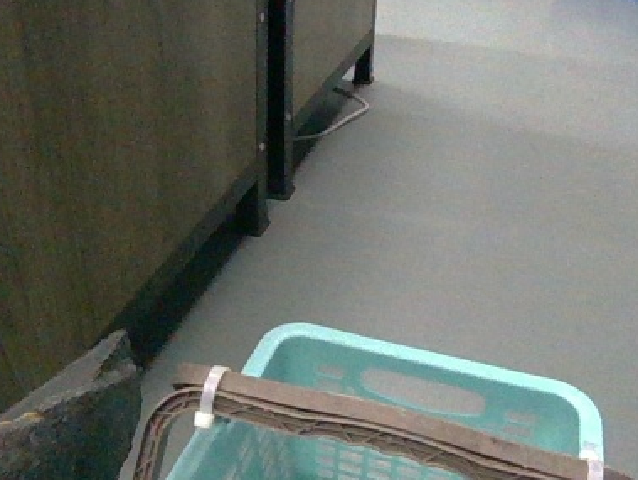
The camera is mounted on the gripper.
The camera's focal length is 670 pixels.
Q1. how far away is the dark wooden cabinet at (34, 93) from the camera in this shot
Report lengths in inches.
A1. 20.1

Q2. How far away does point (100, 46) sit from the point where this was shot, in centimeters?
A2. 58.1

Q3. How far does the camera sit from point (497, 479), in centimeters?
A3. 34.7

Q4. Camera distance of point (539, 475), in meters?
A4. 0.340

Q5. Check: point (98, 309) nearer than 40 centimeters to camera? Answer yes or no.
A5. No

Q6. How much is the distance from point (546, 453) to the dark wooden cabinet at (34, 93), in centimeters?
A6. 43.1

